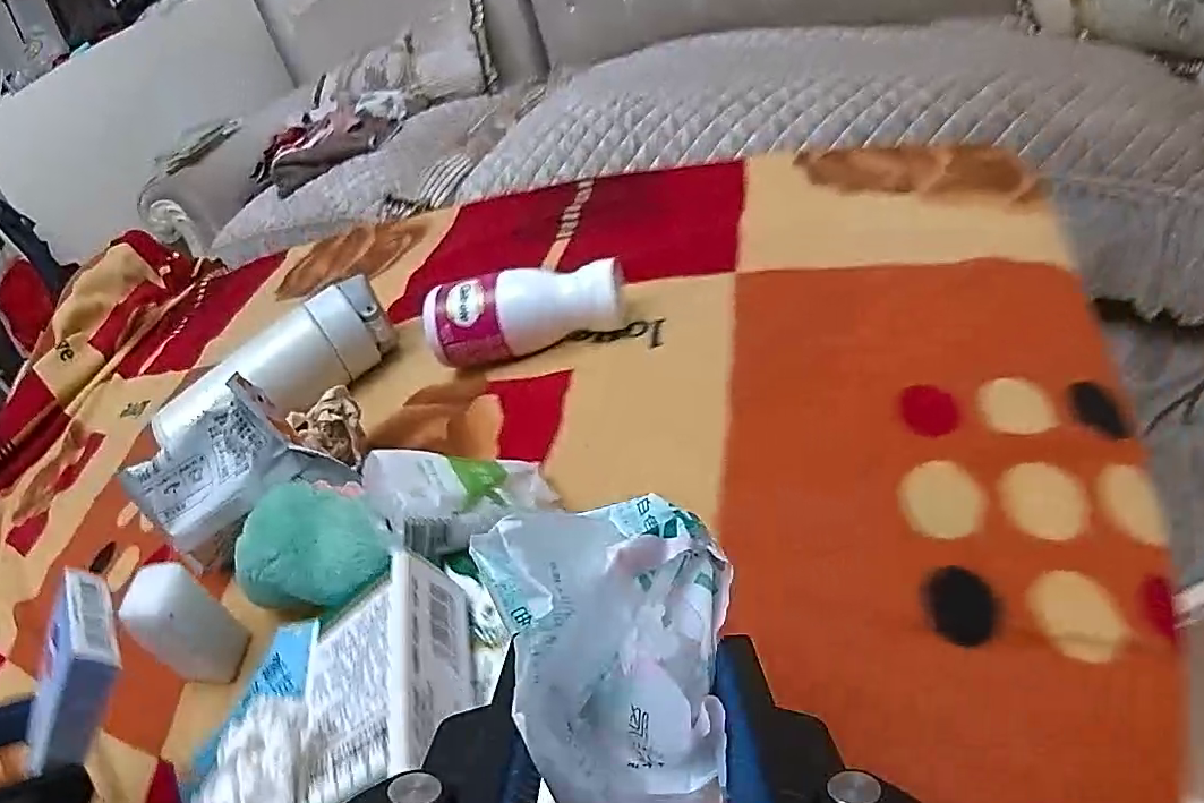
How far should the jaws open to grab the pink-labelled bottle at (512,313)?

4.8 cm

